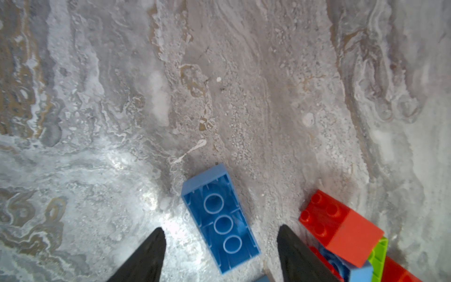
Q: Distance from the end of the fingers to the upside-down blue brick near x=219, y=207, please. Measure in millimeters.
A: 16mm.
